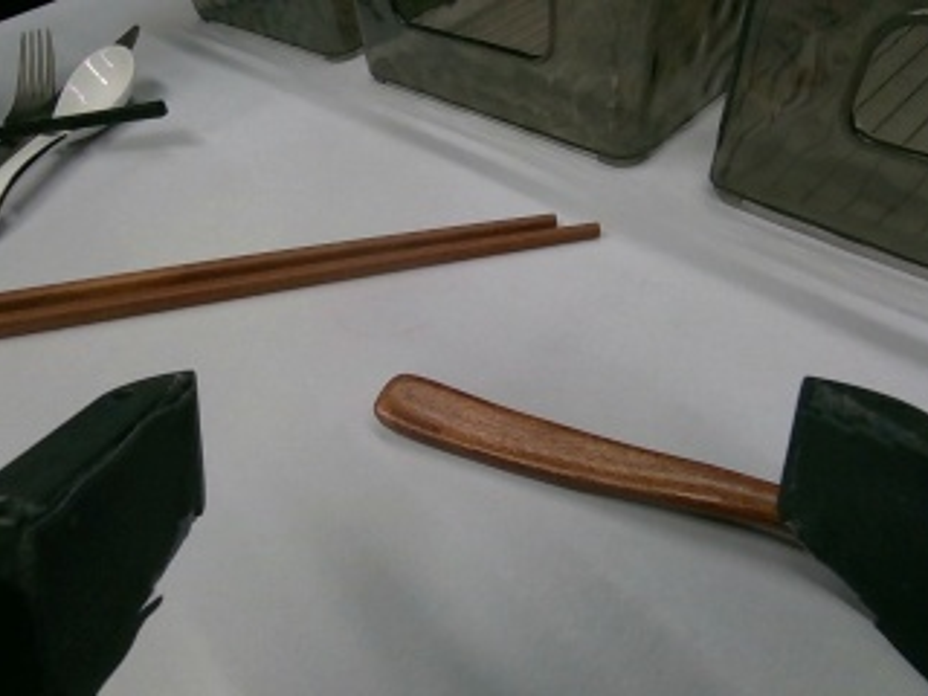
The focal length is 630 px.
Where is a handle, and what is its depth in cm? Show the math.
Position in the image: (442, 416)
Edge pixels: (577, 488), (593, 435)
Size in pixels = sqrt((593 - 577)^2 + (488 - 435)^2) = 55 px
Real size ≈ 1.3 cm
Depth = focal length * real size / size in pixels = 630 * 1.3 / 55 = 14.9 cm
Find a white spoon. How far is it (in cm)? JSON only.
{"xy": [100, 82], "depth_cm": 31.9}
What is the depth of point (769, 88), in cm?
17.1
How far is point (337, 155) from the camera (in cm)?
26.1
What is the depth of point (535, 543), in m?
0.138
